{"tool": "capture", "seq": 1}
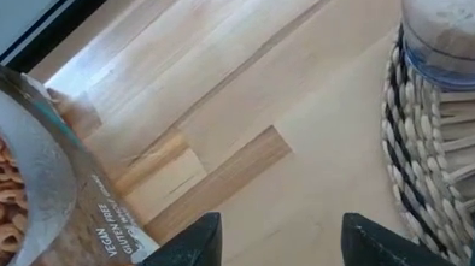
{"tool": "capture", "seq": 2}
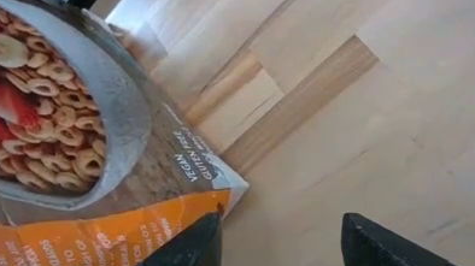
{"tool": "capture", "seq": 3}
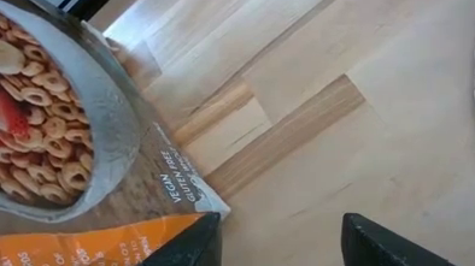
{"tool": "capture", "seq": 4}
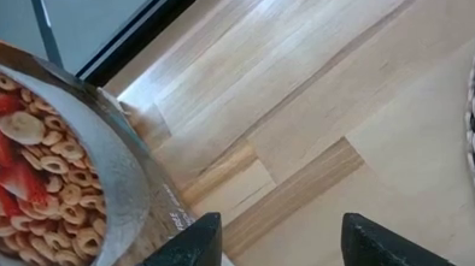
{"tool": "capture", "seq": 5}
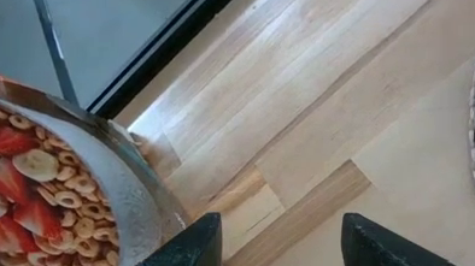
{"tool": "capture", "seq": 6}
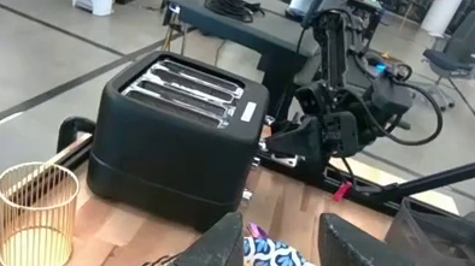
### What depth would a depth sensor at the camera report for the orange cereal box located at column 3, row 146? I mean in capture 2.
The depth is 15.4cm.

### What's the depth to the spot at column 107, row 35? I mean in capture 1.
Depth: 32.3cm.

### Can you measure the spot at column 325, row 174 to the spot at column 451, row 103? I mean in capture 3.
About 7.6cm.

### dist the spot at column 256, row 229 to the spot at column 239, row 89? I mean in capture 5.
Roughly 11.1cm in a straight line.

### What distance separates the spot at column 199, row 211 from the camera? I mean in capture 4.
Close to 27.4cm.

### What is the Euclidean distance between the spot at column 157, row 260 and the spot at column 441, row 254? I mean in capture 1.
16.9cm

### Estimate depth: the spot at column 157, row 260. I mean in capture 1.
It's roughly 7.5cm from the lens.

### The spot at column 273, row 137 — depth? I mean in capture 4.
Its depth is about 26.5cm.

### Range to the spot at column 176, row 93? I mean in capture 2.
Around 28.2cm.

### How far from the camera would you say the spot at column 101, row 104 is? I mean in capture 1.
30.6cm, roughly.

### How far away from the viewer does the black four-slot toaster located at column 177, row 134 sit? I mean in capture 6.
50.3cm.

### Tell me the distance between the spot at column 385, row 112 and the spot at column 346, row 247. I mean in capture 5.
Around 16.4cm.

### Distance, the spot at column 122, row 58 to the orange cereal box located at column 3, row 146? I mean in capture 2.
Estimated: 13.2cm.

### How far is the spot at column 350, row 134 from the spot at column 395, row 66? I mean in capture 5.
Approximately 5.2cm.

